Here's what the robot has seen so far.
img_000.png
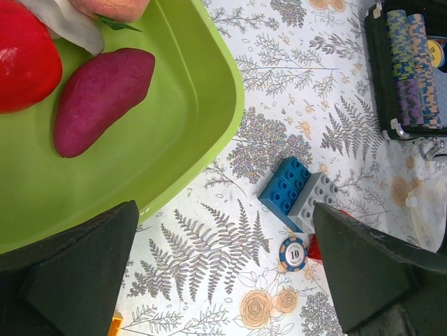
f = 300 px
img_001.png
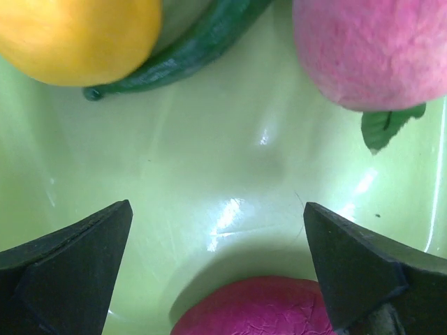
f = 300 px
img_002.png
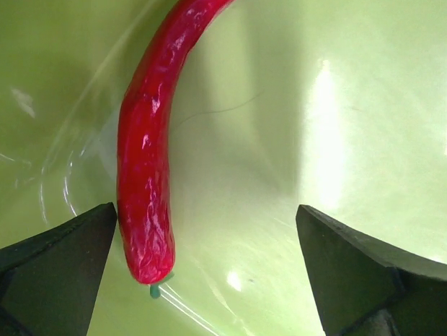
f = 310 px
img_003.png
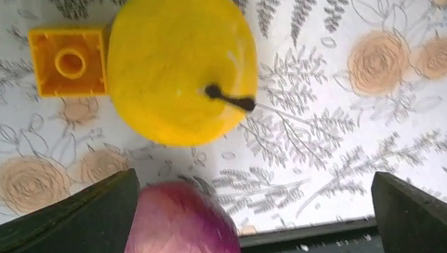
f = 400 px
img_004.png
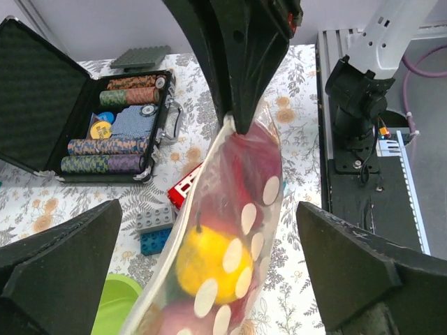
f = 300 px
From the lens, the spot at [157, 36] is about 32.0 in away.
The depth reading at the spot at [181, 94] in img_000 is 12.4 in.
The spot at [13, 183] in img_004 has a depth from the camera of 25.4 in.
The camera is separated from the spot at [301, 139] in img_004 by 23.0 in.
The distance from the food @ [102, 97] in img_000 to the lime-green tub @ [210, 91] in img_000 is 3.8 in.
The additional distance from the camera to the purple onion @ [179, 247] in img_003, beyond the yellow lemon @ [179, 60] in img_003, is 1.2 in.
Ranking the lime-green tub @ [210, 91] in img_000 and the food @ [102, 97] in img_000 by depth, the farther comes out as the lime-green tub.
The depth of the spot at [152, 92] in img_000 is 12.0 in.
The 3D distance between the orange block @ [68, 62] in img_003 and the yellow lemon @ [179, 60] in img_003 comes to 2.5 in.
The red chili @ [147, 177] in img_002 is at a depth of 4.9 in.
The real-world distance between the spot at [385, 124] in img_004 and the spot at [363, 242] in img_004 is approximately 21.9 in.
